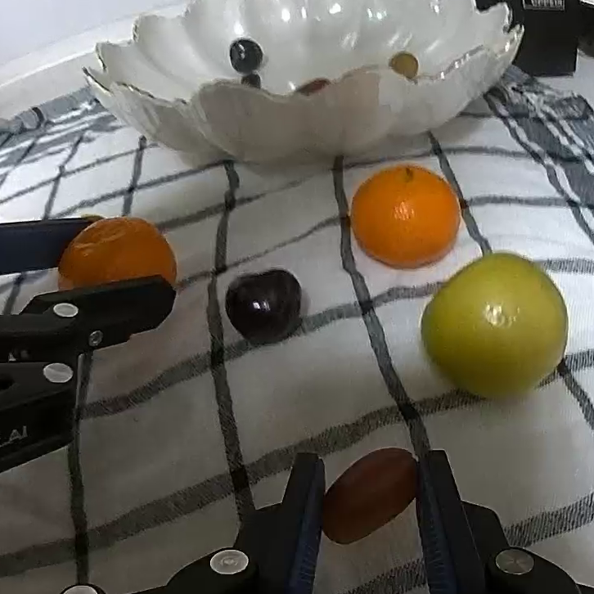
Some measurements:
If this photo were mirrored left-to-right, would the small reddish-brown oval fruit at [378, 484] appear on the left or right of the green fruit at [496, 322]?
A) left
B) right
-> B
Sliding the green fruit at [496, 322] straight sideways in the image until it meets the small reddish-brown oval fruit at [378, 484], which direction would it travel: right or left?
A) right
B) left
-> B
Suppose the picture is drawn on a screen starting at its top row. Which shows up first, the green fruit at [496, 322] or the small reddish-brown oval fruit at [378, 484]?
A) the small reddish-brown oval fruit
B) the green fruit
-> B
